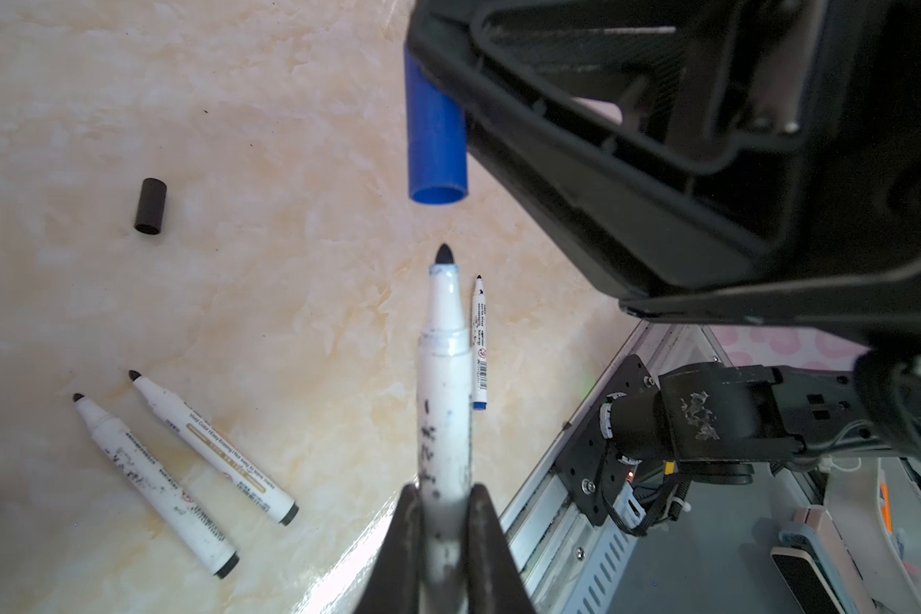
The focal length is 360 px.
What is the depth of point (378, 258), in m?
0.32
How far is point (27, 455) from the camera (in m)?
0.18
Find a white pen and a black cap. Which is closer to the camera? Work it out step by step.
White pen: pixel (182, 512), depth ≈ 19.7 cm
Black cap: pixel (154, 189), depth ≈ 24.2 cm
Depths: 19.7 < 24.2
Answer: white pen
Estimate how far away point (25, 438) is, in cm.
18.5
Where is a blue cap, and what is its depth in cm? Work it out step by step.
Location: (435, 122)
Edges: (407, 127), (464, 126)
Apparent span = √((464 - 407)² + (127 - 126)²) = 57 px
True span ≈ 1.3 cm
Depth = focal length × true span / apparent span = 360 × 1.3 / 57 = 8.2 cm
